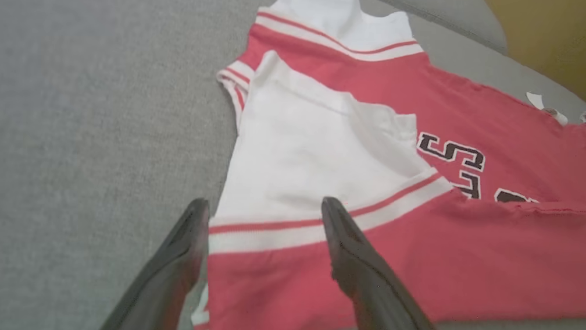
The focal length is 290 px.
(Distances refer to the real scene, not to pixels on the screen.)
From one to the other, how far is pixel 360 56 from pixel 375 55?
17 millimetres

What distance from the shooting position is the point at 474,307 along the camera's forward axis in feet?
0.58

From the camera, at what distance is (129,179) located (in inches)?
5.37

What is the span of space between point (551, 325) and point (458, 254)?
101mm

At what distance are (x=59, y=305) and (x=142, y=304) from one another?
0.272ft

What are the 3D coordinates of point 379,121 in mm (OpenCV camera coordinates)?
(62, -31, 213)

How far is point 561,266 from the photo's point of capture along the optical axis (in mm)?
220

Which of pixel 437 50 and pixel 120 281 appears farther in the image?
pixel 437 50

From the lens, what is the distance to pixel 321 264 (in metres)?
0.15

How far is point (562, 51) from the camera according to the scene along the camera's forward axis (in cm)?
65.7

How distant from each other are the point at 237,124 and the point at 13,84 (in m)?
0.12

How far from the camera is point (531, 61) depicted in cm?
70.2

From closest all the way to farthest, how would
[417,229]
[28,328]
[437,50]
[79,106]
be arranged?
[28,328]
[79,106]
[417,229]
[437,50]

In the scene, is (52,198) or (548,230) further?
(548,230)

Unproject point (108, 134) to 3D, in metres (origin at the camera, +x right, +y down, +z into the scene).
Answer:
(-0.098, -0.017, 0.143)

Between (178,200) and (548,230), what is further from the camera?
(548,230)

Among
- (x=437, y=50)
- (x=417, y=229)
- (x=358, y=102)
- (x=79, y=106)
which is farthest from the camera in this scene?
(x=437, y=50)

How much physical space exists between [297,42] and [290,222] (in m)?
0.14

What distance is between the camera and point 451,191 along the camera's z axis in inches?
7.55

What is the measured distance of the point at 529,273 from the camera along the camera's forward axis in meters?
0.21

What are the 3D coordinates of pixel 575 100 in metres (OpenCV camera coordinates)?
(0.478, -0.109, 0.512)

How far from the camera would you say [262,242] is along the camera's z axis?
14.1 cm

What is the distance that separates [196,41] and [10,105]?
118 mm
